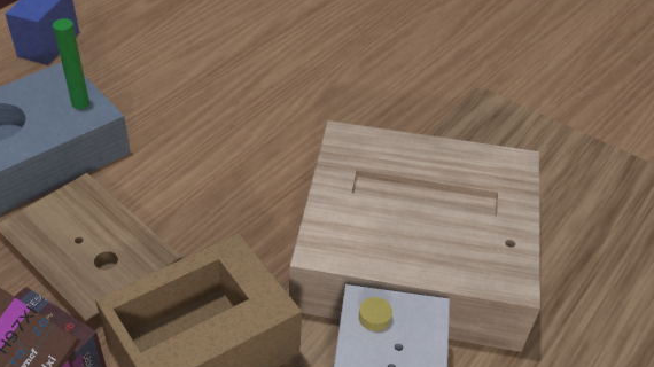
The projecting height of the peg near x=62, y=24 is 0.066 m.
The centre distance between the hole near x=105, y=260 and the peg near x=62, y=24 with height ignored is 0.130 m.
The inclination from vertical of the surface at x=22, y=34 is 0 deg.
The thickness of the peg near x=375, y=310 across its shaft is 0.018 m.
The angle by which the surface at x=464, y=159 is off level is 0 deg.
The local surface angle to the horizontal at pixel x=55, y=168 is 90 deg.
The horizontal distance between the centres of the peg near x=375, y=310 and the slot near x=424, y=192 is 0.104 m.
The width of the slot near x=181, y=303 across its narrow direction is 0.035 m.
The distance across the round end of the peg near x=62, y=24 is 0.013 m.
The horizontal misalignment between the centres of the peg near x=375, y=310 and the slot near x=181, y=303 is 0.108 m.
